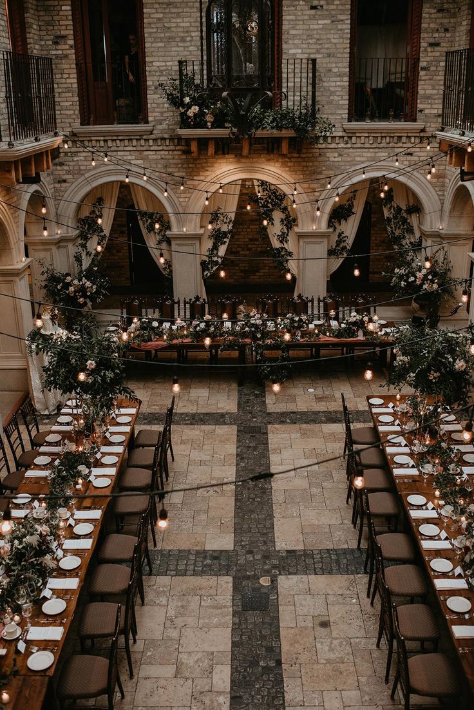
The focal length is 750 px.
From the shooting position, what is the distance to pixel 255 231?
727 inches

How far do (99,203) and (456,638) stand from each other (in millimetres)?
11411

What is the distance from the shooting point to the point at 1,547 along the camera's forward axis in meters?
6.60

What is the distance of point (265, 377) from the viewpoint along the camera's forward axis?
12789 mm

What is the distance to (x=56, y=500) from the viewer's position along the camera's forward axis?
7.60 m

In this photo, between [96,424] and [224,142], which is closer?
[96,424]

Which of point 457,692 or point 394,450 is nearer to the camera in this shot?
point 457,692

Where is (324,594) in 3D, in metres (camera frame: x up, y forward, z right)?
(-2.52, 7.85, 0.93)

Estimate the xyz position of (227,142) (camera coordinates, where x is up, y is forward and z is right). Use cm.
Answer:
(396, 1388, -19)

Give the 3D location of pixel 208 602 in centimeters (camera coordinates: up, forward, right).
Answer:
(-258, 777, -29)

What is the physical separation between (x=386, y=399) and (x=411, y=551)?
3.12m

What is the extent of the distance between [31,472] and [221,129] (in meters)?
7.43

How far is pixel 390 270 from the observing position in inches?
622

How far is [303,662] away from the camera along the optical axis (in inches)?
274

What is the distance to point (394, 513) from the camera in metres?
8.41

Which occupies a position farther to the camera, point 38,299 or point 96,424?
point 38,299

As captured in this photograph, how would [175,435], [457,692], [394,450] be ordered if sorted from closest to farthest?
[457,692] < [394,450] < [175,435]

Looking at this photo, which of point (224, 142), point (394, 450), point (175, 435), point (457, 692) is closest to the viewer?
point (457, 692)

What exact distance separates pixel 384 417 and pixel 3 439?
570cm

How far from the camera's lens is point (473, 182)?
12.4 metres

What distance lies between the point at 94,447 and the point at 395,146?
855 cm

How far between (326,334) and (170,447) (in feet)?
12.8

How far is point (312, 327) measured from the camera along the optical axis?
13.2 m
